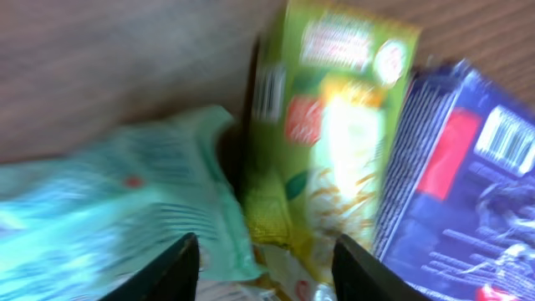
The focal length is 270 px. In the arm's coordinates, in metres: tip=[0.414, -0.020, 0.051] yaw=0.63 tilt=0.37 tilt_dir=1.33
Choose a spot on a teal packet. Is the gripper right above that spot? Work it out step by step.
Teal packet: at (138, 191)
Spot straight below the gripper: (251, 224)
Offset right in the picture ≈ -0.045 m
Offset up in the picture ≈ 0.013 m
Picture right, in the arm's axes = (cos(yaw), sin(yaw)) = (cos(0.63), sin(0.63)) = (0.808, 0.589)
Picture up, in the arm's axes = (-sin(yaw), cos(yaw)) = (-0.589, 0.808)
Move = offset right * picture right + offset up * picture up = -0.045 * (0.808, 0.589) + 0.013 * (-0.589, 0.808) = (-0.044, -0.016) m
Target = tip + move = (0.414, -0.020) + (-0.044, -0.016) = (0.370, -0.036) m
Length of the move = sqrt((-0.044)^2 + (-0.016)^2) = 0.047 m
Lined up (within 0.02 m)? 0.047 >= 0.02, so no
